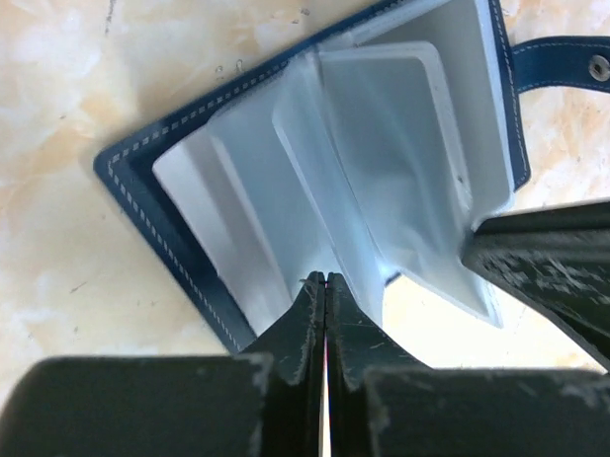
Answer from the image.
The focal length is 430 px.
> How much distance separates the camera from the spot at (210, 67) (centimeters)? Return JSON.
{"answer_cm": 12.9}
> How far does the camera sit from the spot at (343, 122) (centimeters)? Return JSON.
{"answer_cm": 14.1}
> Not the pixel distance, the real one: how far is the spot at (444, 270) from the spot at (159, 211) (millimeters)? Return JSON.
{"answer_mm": 92}
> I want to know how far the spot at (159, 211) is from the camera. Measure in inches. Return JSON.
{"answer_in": 5.2}
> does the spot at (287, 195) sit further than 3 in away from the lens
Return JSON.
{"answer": true}
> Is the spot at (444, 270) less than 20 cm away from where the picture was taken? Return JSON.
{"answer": true}
